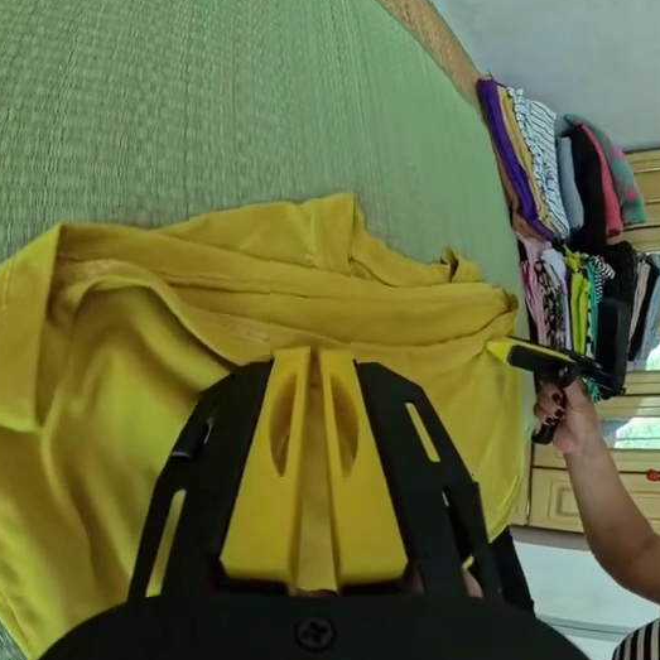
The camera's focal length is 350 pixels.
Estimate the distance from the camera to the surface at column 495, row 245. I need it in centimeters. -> 64.0 centimeters or so.
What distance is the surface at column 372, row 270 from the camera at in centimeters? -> That's 28.7 centimeters.
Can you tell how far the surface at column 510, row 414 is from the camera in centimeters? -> 54.6 centimeters.
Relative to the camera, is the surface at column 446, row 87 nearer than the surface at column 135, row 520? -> no
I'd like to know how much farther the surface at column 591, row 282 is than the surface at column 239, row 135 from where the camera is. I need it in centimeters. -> 57.3 centimeters.
